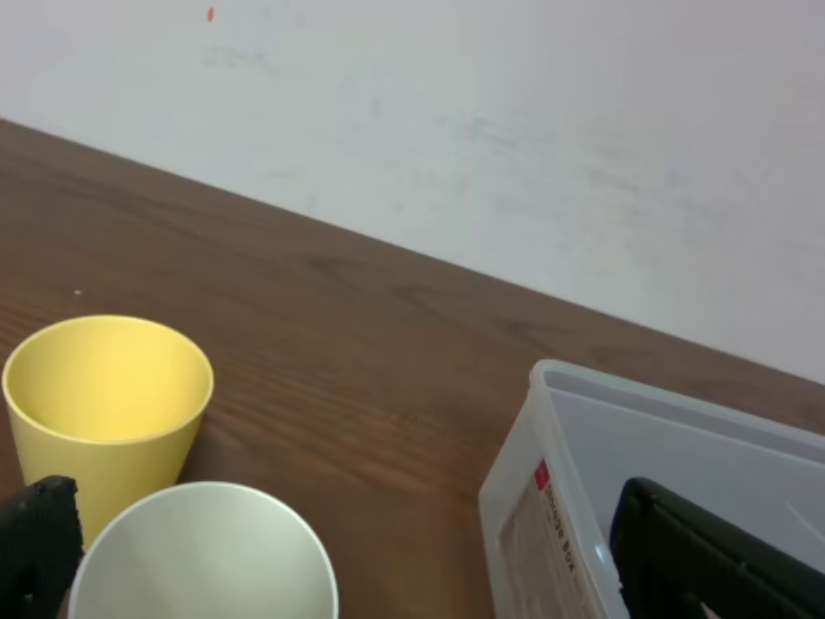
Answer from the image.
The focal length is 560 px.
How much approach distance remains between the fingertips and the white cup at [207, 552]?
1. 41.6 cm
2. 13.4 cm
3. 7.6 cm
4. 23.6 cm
3
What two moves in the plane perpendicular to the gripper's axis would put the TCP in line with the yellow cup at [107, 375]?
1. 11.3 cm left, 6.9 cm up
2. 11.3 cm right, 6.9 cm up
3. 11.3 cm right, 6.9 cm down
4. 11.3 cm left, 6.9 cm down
4
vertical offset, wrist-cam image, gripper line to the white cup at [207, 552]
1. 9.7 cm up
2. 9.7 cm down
2
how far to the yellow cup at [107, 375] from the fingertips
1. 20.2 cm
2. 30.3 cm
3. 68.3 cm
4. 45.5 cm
1
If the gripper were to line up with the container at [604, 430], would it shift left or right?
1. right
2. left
1
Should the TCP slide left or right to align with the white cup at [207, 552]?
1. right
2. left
2
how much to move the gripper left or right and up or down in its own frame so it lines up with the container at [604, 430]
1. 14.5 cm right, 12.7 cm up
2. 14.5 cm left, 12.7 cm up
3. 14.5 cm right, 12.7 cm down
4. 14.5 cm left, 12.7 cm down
3
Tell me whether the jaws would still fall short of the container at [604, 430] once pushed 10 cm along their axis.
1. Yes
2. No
1
